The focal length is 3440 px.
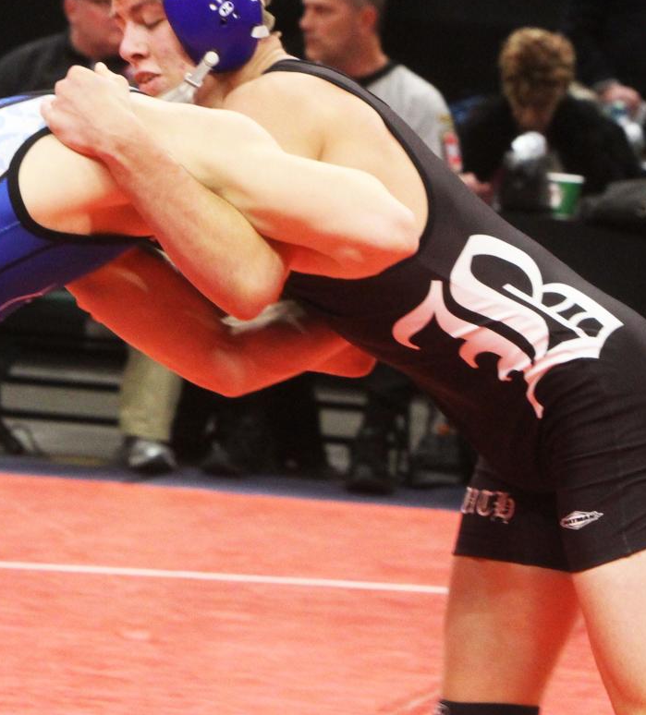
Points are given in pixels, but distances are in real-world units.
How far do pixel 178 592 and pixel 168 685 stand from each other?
5.97ft

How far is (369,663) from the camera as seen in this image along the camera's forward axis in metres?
9.03

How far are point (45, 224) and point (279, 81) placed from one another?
0.64 m

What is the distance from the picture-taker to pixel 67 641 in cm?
919

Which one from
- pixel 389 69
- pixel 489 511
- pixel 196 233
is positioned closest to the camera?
pixel 196 233

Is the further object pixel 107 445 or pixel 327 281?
pixel 107 445

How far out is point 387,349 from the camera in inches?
211

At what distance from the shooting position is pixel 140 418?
13.6 metres

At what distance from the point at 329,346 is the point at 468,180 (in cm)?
786

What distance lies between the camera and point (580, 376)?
5.20 meters

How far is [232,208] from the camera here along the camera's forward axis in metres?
4.74

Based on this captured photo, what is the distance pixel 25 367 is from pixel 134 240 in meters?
11.4

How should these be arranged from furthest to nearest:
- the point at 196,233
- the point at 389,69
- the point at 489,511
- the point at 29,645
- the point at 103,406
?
the point at 103,406 → the point at 389,69 → the point at 29,645 → the point at 489,511 → the point at 196,233

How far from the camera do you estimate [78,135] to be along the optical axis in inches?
182

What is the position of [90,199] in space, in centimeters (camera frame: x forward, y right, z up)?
(467, -32, 21)

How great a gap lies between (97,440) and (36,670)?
6831 millimetres

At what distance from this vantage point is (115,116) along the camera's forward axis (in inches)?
182

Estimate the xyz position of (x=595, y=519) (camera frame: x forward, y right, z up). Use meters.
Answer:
(5.13, 0.41, -0.24)

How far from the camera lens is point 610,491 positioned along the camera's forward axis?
5.15m

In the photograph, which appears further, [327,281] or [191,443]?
[191,443]

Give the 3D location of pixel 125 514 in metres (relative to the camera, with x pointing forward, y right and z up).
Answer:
(12.25, -0.70, -0.56)

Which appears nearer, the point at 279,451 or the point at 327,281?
the point at 327,281

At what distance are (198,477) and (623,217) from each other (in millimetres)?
2132
